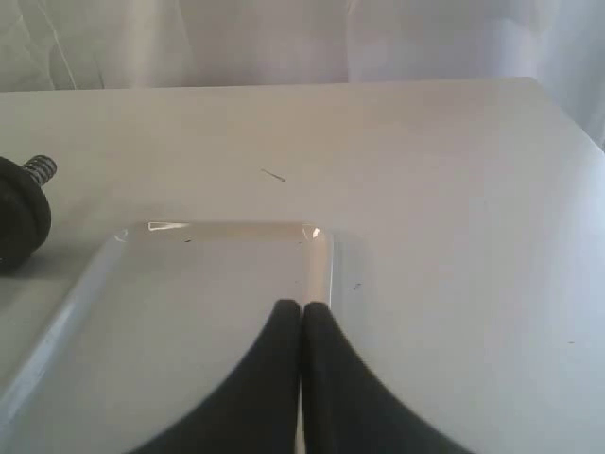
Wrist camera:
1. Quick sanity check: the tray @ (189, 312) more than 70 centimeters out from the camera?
No.
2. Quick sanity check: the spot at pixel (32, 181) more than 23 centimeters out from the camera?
Yes.
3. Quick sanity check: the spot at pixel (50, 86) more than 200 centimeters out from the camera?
No.
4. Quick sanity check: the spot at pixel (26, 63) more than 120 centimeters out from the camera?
No.
